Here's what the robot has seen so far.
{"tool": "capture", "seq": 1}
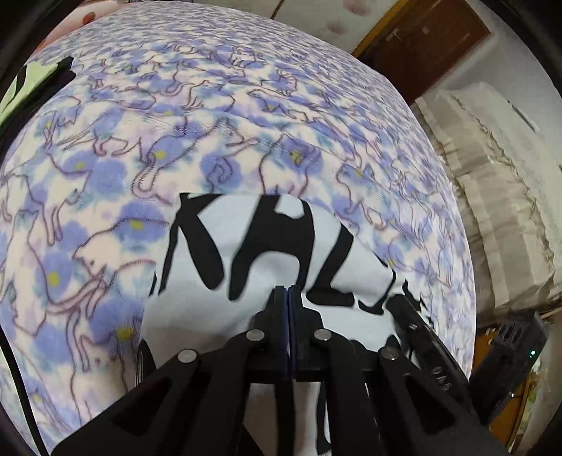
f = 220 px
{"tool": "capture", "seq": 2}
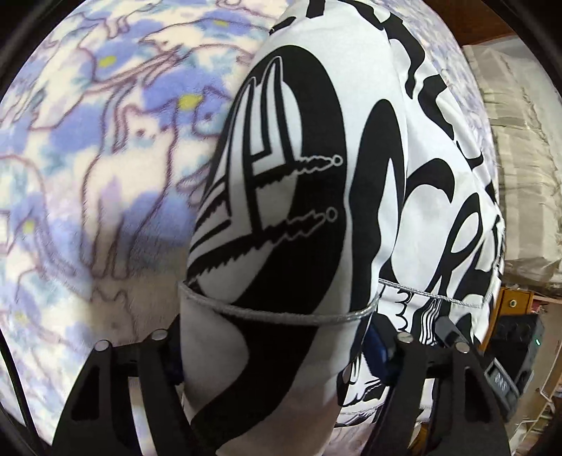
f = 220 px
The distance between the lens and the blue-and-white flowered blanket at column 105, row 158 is 90mm.
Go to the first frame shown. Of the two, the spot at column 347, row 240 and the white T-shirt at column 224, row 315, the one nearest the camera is the white T-shirt at column 224, row 315.
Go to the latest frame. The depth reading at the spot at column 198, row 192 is 118mm.
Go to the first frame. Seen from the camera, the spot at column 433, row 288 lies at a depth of 269mm.
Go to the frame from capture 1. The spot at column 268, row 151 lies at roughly 226mm from the camera.
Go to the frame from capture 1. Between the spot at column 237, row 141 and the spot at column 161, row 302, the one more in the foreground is the spot at column 161, row 302.
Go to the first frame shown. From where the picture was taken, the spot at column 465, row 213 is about 756mm away.
